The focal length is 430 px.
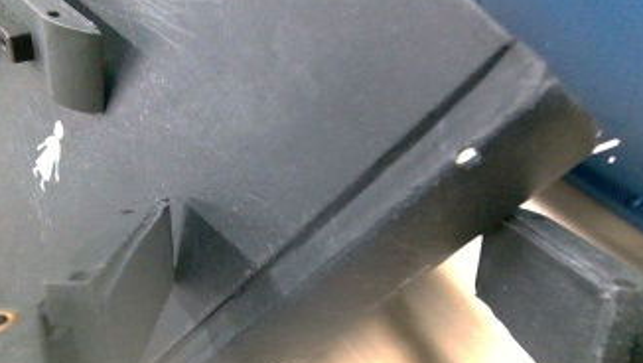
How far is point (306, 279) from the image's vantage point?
8.3 centimetres

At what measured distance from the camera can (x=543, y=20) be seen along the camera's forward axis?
0.473ft

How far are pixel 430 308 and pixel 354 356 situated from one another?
0.03 metres

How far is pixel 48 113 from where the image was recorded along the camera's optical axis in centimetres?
12.9

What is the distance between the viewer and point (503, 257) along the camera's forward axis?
8.4 centimetres

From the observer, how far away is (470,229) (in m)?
0.09

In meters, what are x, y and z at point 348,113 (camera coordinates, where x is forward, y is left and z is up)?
(0.082, -0.005, 0.013)

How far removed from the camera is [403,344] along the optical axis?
0.509 ft

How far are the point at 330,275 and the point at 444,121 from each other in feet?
0.12

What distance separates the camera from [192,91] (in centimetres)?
9.8

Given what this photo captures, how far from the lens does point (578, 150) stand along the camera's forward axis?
91 millimetres

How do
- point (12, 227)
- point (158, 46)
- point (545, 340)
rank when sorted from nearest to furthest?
point (545, 340), point (158, 46), point (12, 227)

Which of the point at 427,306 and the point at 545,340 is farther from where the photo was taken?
the point at 427,306

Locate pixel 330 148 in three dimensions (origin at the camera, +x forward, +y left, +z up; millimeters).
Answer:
(76, -1, 6)

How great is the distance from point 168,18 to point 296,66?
0.138 feet

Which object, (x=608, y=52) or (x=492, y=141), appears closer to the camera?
(x=492, y=141)

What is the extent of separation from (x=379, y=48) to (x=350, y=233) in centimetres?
3.5

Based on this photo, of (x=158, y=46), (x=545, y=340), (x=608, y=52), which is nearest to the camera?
(x=545, y=340)

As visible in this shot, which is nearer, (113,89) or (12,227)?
(113,89)

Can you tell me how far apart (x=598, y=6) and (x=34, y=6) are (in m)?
0.14

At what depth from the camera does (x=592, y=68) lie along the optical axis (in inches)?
5.47

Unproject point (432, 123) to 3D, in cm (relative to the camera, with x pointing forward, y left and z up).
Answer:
(7.8, -1.9, 1.0)
